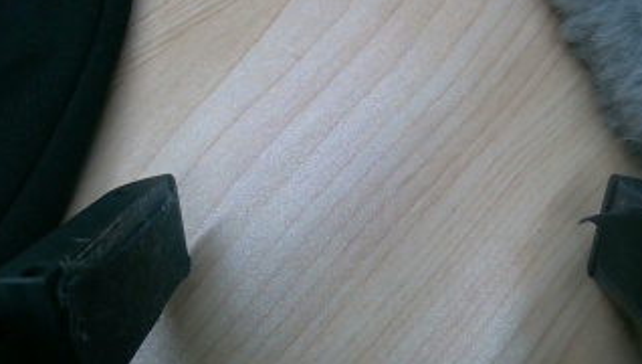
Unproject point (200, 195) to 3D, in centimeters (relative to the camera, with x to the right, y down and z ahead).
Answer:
(-2.8, 0.3, 10.7)

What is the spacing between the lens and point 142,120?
0.387 ft

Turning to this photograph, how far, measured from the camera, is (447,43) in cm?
12.3

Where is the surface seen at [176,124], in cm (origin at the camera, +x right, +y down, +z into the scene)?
(-3.7, -1.5, 11.7)

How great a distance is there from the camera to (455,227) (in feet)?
0.325

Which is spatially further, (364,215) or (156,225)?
(364,215)

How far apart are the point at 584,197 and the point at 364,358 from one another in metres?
0.065

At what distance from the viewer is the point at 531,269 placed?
0.093m

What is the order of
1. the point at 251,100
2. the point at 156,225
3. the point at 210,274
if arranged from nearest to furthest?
the point at 156,225 → the point at 210,274 → the point at 251,100

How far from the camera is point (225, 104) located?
4.66 inches

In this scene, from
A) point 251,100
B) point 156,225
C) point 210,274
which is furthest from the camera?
point 251,100

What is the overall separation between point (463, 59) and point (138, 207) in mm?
91

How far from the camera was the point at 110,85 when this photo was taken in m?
0.122

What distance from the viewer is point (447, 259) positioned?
0.096m

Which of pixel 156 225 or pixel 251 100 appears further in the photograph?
pixel 251 100

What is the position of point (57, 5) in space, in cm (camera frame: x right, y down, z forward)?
(-6.8, -4.6, 12.3)

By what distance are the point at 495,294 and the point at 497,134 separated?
0.041 m

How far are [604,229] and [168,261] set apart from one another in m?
0.082

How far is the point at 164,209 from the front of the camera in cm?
8.1

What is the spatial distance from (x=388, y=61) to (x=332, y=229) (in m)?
0.051

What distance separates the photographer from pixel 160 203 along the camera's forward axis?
0.266ft

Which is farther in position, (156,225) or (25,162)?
(25,162)
